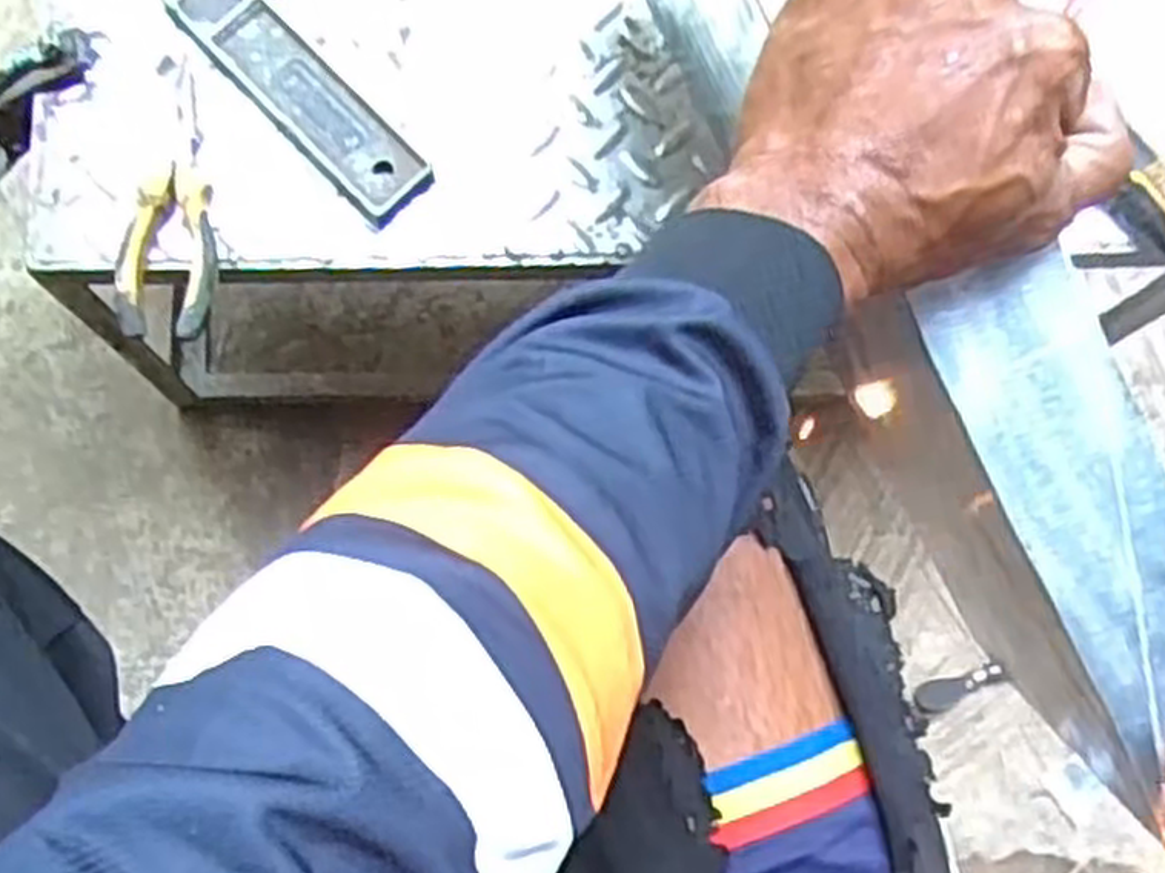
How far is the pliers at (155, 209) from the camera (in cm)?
63.5
